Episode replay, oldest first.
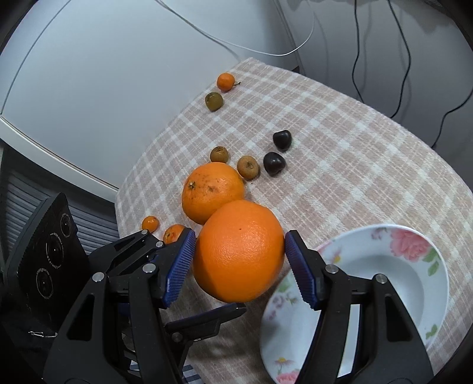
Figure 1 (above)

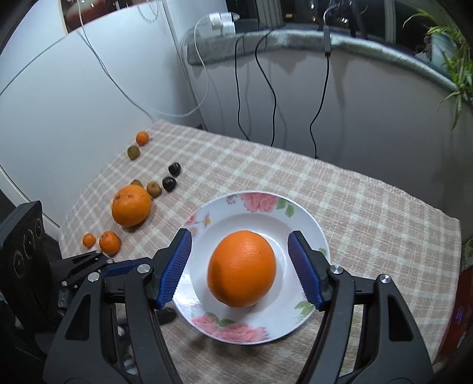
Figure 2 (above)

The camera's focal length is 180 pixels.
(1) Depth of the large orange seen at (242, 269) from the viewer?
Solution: 13.8 cm.
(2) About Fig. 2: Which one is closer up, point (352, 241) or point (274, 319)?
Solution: Point (274, 319).
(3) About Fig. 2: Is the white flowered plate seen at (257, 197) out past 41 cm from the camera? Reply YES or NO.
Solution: NO.
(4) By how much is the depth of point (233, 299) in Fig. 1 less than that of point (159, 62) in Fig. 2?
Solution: 32.5 cm.
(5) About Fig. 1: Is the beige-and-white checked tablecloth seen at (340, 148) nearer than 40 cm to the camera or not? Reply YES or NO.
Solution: YES.
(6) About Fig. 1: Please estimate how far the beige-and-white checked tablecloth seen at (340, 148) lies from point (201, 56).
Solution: 33.4 cm.
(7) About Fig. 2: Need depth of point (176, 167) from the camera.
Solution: 31.8 cm.
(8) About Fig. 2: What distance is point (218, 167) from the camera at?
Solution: 32.2 cm.
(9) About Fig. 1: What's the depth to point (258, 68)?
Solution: 31.3 cm.
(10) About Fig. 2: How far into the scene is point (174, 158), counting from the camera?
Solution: 36.5 cm.
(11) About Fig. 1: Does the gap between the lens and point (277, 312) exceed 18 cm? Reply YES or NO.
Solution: NO.
